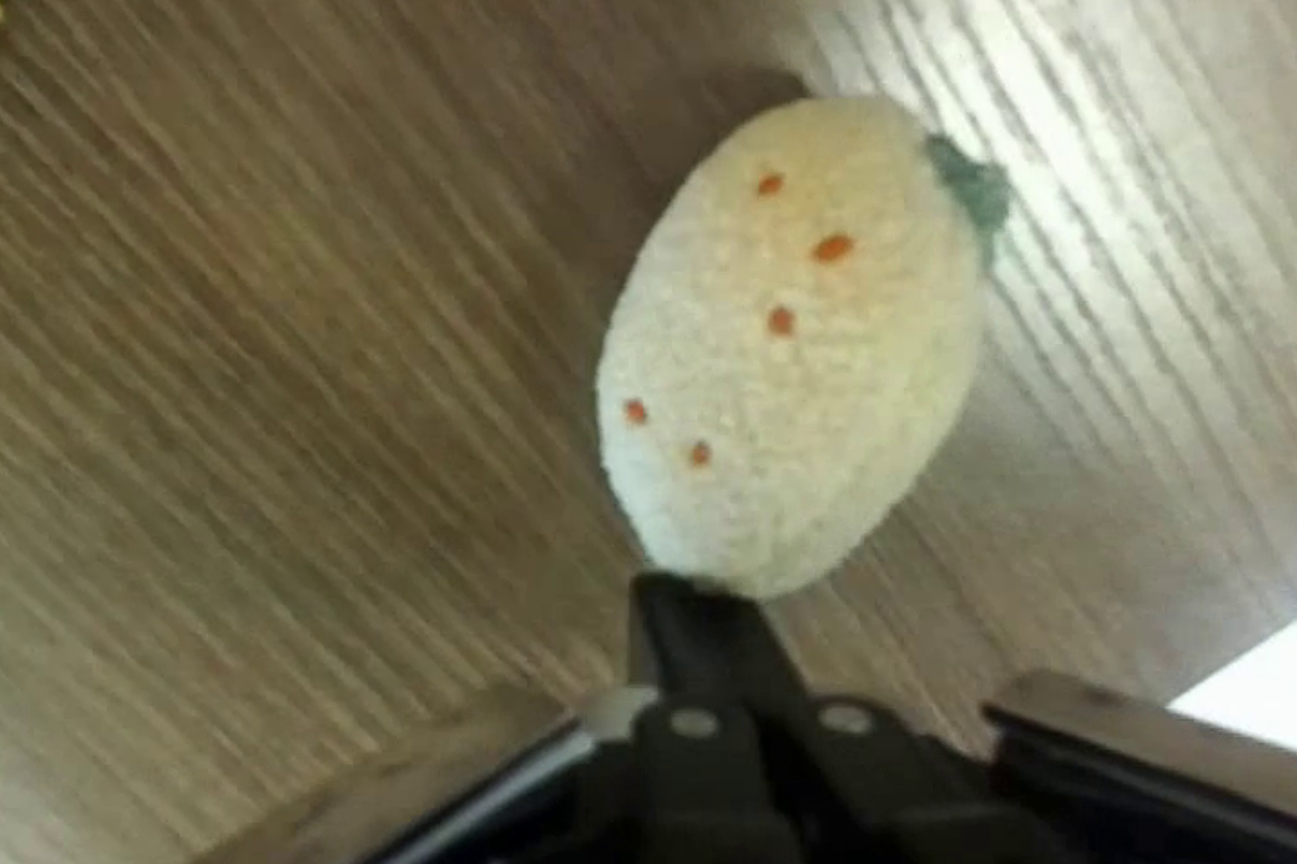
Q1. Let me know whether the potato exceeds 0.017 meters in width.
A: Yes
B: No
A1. A

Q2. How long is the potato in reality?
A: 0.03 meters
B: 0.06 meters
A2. B

